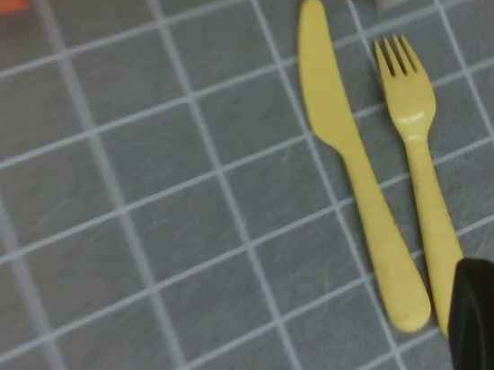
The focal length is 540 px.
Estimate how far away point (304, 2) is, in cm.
29.2
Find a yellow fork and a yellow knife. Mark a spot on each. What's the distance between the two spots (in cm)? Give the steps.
Yellow fork: at (408, 89), depth: about 28.5 cm
Yellow knife: at (401, 288), depth: about 27.2 cm
Offset in the image plane: about 10.2 cm
Depth offset = 28.5 - 27.2 = 1.3 cm
Straight-line distance = sqrt(offset in the image plane^2 + depth offset^2) = sqrt(10.2^2 + 1.3^2) = 10.3 cm
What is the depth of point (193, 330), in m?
0.263
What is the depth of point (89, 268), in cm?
25.8
